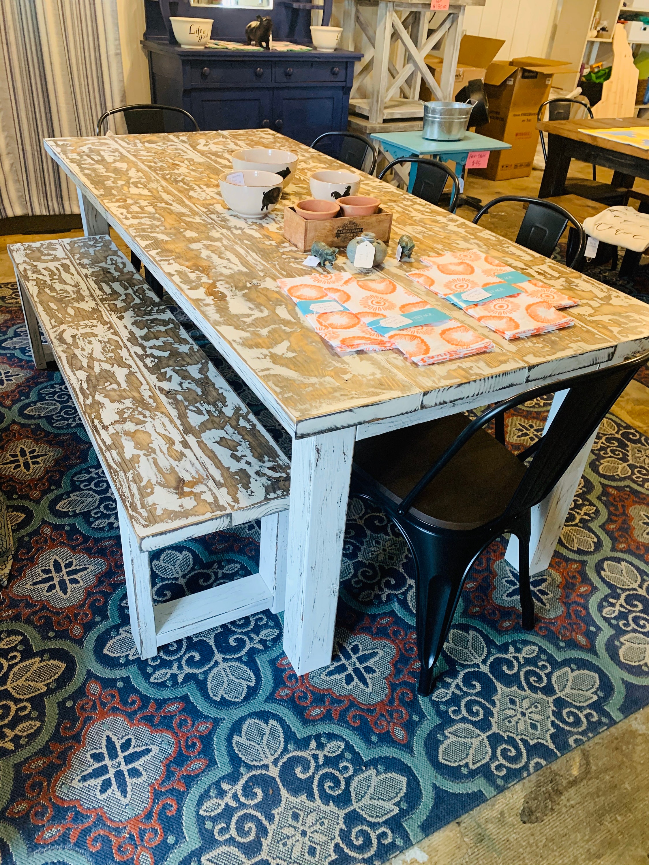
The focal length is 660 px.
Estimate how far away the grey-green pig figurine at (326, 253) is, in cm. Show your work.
Edge pixels: (311, 248), (336, 258)
Real span ≈ 6.9 cm
Apparent span = √((336 - 311)² + (258 - 248)²) = 27 px
Depth = focal length · real span / apparent span = 660 · 6.9 / 27 = 168.7 cm
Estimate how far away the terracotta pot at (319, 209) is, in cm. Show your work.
Edge pixels: (293, 208), (340, 208)
Real span ≈ 12.8 cm
Apparent span = 340 - 293 = 47 px
Depth = focal length · real span / apparent span = 660 · 12.8 / 47 = 179.7 cm
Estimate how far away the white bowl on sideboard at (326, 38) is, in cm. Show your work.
Edge pixels: (310, 29), (342, 29)
Real span ≈ 18.9 cm
Apparent span = 342 - 310 = 32 px
Depth = focal length · real span / apparent span = 660 · 18.9 / 32 = 389.8 cm
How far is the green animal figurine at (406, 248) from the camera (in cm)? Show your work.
Edge pixels: (406, 234), (402, 261)
Real span ≈ 7.0 cm
Apparent span = √((406 - 402)² + (261 - 234)²) = 27 px
Depth = focal length · real span / apparent span = 660 · 7.0 / 27 = 171.1 cm
